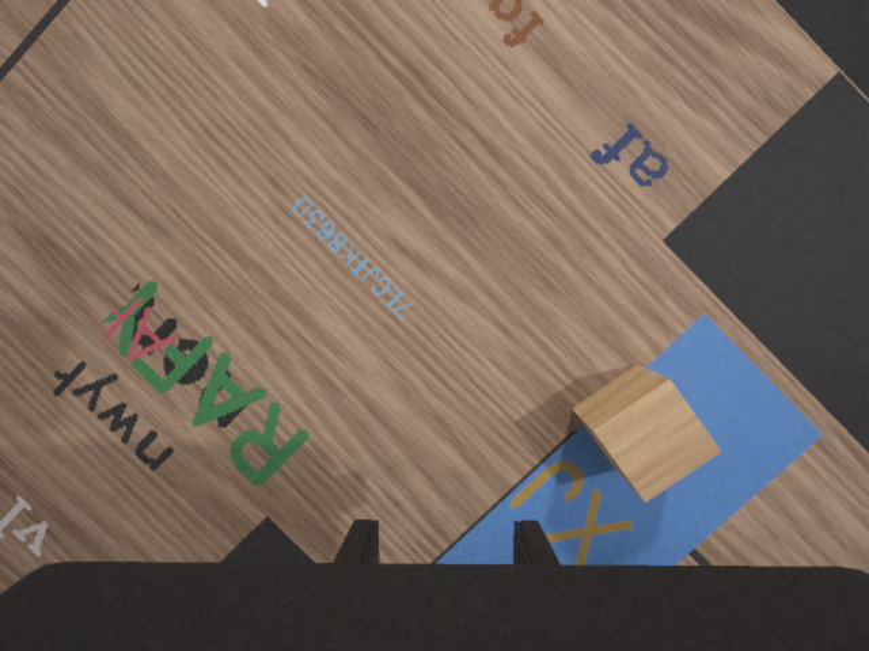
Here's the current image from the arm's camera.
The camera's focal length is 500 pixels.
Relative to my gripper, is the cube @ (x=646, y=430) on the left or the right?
To center on the cube @ (x=646, y=430), the arm must translate right.
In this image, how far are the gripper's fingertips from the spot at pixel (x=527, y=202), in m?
The spot at pixel (x=527, y=202) lies roughly 0.114 m from the fingertips.
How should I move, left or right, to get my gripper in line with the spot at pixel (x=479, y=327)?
The side of the gripper that the spot at pixel (x=479, y=327) is on is the right.
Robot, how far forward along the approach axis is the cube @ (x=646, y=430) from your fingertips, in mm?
Along the gripper's pointing direction, the cube @ (x=646, y=430) lies ahead of the fingertips by 37 mm.
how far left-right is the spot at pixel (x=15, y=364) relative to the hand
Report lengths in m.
Centering the tool tip on the spot at pixel (x=15, y=364) calls for a sideways translation of 0.161 m to the left.
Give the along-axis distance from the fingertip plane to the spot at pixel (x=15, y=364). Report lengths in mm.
The along-axis distance from the fingertips to the spot at pixel (x=15, y=364) works out to 70 mm.
